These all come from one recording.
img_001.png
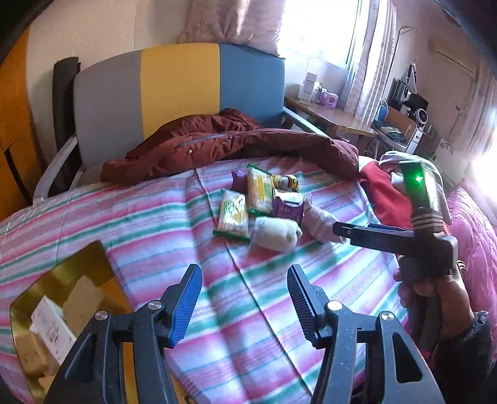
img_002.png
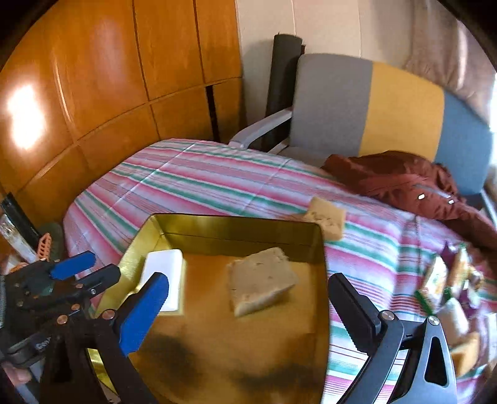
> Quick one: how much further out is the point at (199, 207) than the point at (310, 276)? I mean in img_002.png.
The point at (199, 207) sits 12.0 centimetres further back.
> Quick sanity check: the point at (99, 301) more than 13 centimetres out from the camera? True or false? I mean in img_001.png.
True.
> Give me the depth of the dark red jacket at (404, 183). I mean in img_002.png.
It's about 26.8 centimetres away.
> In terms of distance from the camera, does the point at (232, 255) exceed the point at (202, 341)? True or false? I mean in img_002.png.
True.
